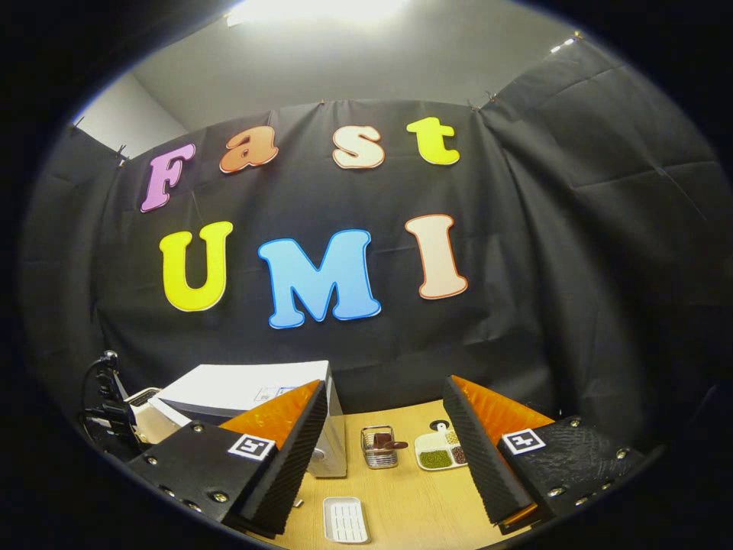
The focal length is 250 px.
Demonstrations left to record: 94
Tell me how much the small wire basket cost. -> Can't tell from the photo
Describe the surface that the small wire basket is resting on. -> A light wooden tabletop
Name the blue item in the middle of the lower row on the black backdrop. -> A letter M
How much distance separates the camera from the point at (182, 255)? -> 650 mm
How far does the camera sit from the point at (544, 189)? -> 621 mm
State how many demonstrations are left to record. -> There are 94 demonstrations left to record.
Could you figure out which of the microwave seen at (248, 393) and the point at (495, 382) is farther away? -> the point at (495, 382)
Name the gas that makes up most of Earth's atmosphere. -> Nitrogen
